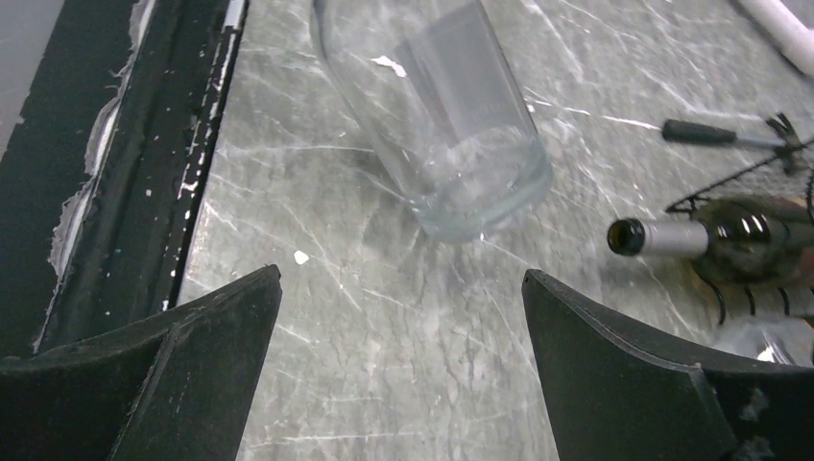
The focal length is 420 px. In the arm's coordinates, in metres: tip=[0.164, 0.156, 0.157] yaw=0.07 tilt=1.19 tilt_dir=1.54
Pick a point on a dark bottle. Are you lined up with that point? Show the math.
Dark bottle: at (744, 239)
Where the gripper would land if lowered vertically: (355, 319)
Error right in the image ~ 0.285 m
Error up in the image ~ 0.059 m
Image right, in the arm's axes = (cos(yaw), sin(yaw)) = (cos(0.07), sin(0.07)) = (0.998, 0.070)
Image up, in the arm's axes = (-sin(yaw), cos(yaw)) = (-0.070, 0.998)
Move = error right * image right + error up * image up = 0.285 * (0.998, 0.070) + 0.059 * (-0.070, 0.998) = (0.280, 0.079) m
Target = tip + move = (0.164, 0.156) + (0.280, 0.079) = (0.444, 0.235) m
Distance to move = sqrt(0.280**2 + 0.079**2) = 0.291 m
Lined up (within 0.02 m)? 0.291 >= 0.02, so no
